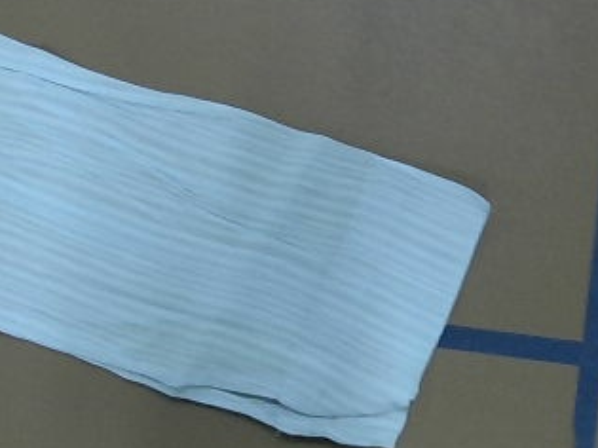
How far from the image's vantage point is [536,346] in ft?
1.157

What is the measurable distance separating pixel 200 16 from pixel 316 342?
14.8 centimetres

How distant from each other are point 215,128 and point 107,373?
11.3cm

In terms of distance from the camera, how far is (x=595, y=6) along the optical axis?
0.368 metres

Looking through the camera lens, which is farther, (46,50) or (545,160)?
(46,50)

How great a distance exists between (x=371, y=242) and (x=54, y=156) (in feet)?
0.457

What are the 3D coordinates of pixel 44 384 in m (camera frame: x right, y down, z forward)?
(-0.106, 0.068, 0.373)

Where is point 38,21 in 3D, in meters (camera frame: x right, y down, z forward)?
(-0.111, -0.086, 0.395)

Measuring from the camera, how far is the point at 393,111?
372 mm

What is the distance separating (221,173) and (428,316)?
106 mm

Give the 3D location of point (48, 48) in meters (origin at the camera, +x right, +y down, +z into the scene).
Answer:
(-0.107, -0.075, 0.393)

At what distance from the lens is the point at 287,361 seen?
1.181ft

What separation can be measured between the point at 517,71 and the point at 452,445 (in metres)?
0.158

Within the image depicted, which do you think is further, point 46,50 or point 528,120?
point 46,50

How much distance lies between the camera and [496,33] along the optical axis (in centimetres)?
37.1

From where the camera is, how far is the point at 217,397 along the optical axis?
0.363 meters

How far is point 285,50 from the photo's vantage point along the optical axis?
38.1 cm

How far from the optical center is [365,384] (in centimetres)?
35.3

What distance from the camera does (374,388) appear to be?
1.157ft

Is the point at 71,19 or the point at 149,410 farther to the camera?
the point at 71,19

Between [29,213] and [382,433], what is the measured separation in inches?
6.89
